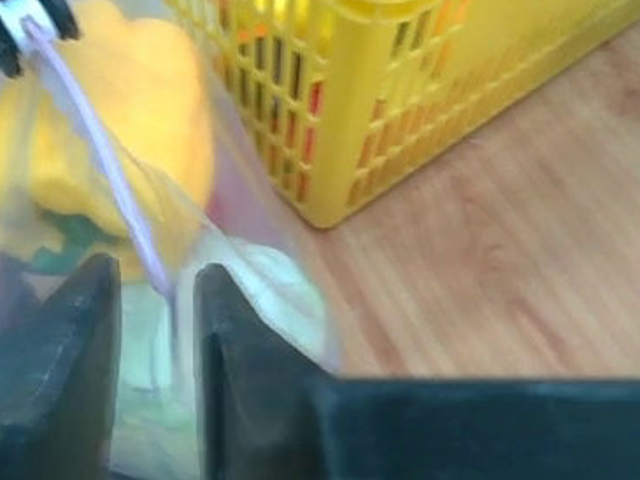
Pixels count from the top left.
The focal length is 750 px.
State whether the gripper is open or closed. Open
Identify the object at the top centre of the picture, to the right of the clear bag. It is a yellow plastic basket with slotted sides.
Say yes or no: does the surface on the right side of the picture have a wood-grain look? Yes
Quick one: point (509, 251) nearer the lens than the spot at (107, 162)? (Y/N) N
